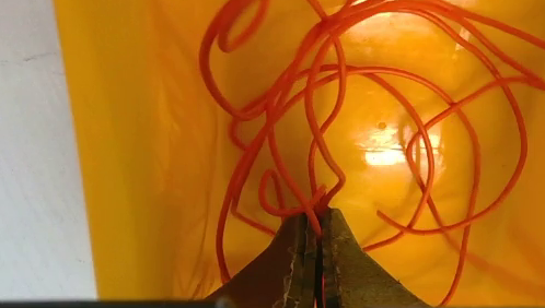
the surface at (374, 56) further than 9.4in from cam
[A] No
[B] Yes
A
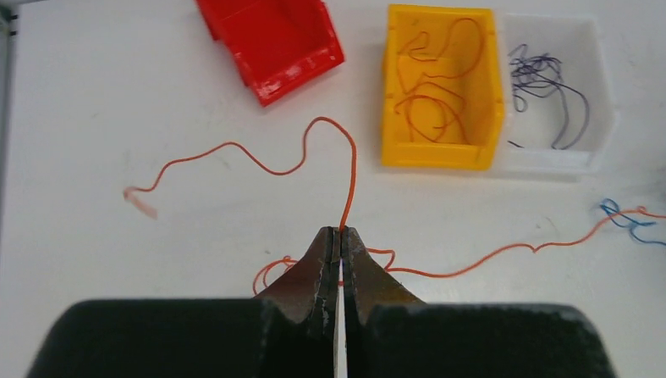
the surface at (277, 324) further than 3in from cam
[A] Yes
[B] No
B
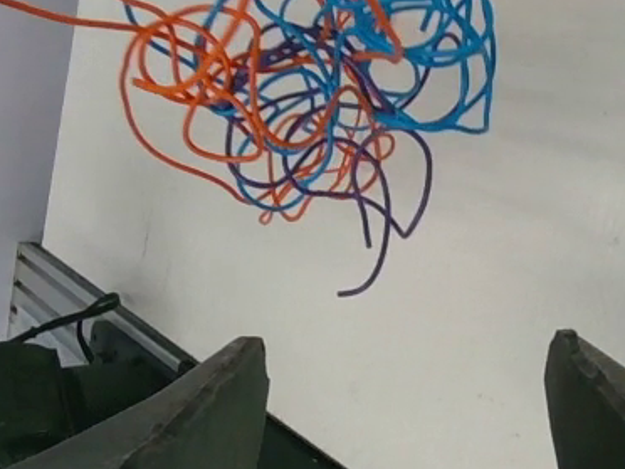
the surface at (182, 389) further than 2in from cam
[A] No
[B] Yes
B
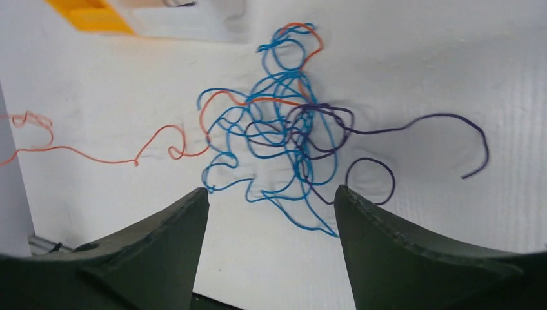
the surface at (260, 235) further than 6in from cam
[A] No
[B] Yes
B
